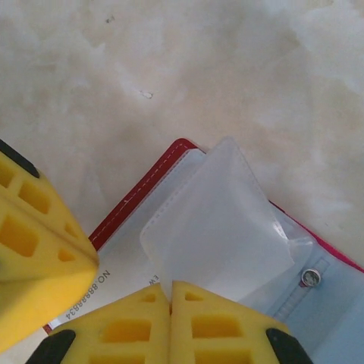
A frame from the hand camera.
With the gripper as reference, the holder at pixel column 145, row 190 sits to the left.
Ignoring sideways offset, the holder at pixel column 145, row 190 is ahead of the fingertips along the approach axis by 6 centimeters.
